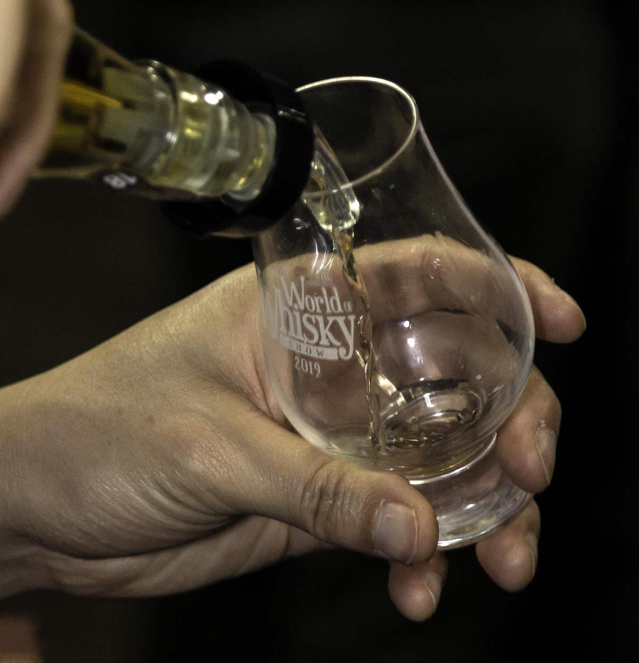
Prompt: how wide would u say the tulip-shaped tasting glass at column 395, row 313 is
Use centimeters.
Response: About 6.9 centimeters, judging by the image.

Prompt: how far is it the tulip-shaped tasting glass at column 395, row 313 to the glass rim at column 401, row 146
Use centimeters.
Response: roughly 4.8 centimeters

Prompt: The tulip-shaped tasting glass at column 395, row 313 — how long is it (centimeters)?
Response: Roughly 12.7 centimeters at its longest.

